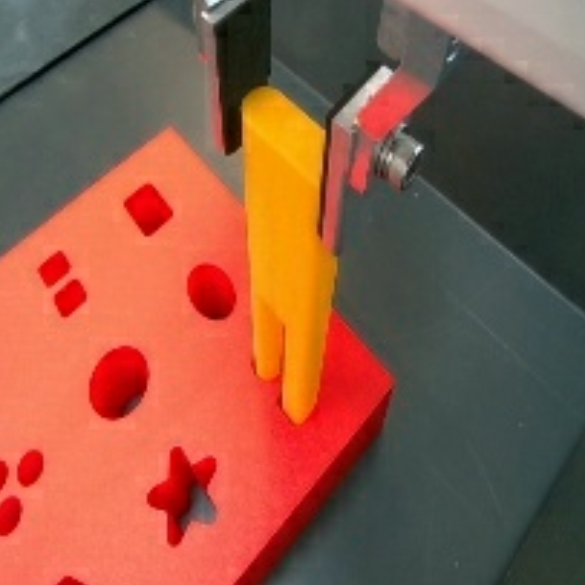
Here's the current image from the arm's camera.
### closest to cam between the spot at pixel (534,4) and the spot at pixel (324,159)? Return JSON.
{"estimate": "spot at pixel (534,4)"}

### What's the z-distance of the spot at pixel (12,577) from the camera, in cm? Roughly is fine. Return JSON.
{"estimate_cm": 22}

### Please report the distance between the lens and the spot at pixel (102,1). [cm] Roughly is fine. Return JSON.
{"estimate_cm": 49}

